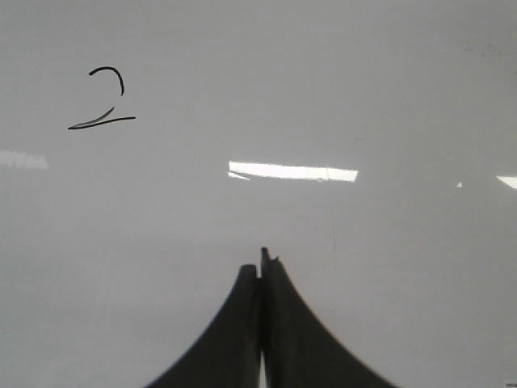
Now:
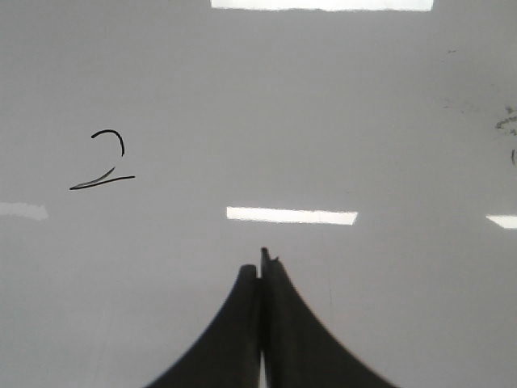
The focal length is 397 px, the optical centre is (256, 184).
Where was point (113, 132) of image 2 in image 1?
[112, 70]
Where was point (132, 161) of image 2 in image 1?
[132, 101]
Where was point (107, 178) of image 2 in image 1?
[106, 118]
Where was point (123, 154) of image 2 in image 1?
[122, 94]
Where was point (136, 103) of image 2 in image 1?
[136, 38]
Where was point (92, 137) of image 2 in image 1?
[90, 74]
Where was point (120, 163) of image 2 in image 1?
[120, 103]
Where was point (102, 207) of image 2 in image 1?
[101, 148]
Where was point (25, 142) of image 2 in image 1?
[19, 78]
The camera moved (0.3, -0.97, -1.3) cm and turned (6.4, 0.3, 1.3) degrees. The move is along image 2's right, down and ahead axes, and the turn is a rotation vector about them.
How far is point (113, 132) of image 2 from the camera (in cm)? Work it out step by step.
In image 1: (112, 70)
Lens distortion: small
With the camera's turn undone = (112, 70) rotated by (-6.4, -0.3, -1.3) degrees = (111, 120)
Shift in y = 120 - 132 = -12 px
Pixels from centre = 120 - 184 = -64 px
Depth = (focal length · move down - pixels from centre · move ahead) / shift = (397 · (-0.97) - (-64) · (-1.3)) / (-12) = (-385.09 - 83.2) / (-12) = -468.29 / (-12) = 39.0 cm
